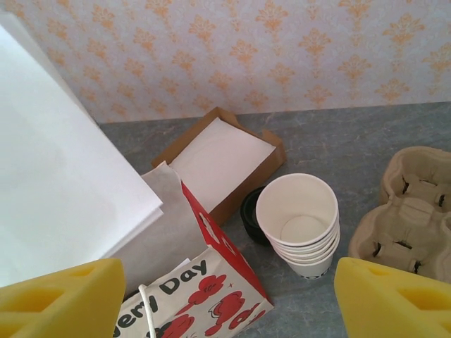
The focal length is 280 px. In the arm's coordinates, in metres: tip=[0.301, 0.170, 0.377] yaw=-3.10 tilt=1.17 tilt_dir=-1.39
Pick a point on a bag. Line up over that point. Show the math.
Bag: at (212, 296)
Spot straight below the gripper: below the picture
Offset right in the picture ~ -0.073 m
Offset up in the picture ~ 0.040 m
Picture right, in the arm's axes = (cos(yaw), sin(yaw)) = (cos(-3.10), sin(-3.10)) = (-0.999, -0.042)
Picture up, in the arm's axes = (-sin(yaw), cos(yaw)) = (0.042, -0.999)
Move = offset right * picture right + offset up * picture up = -0.073 * (-0.999, -0.042) + 0.040 * (0.042, -0.999) = (0.075, -0.037) m
Goal = tip + move = (0.301, 0.170) + (0.075, -0.037) = (0.376, 0.133) m
Distance to move = sqrt(0.075**2 + (-0.037)**2) = 0.084 m
Lined up to begin with (within 0.02 m)? 0.084 >= 0.02, so no
